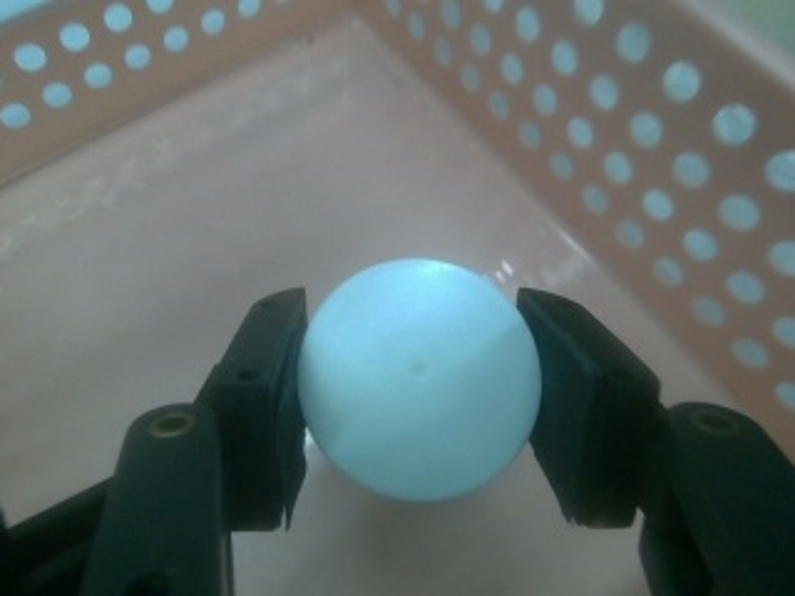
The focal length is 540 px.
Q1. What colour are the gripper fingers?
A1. Black or very dark grey

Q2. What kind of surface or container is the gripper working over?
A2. It's over the smooth bottom of a plastic basket or bin with perforated sides.

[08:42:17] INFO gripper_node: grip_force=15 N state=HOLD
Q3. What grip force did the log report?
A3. 15 N

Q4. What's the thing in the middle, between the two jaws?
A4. A round, ball-like object

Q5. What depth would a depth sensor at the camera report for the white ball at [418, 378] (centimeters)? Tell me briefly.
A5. 7.5 cm or so.

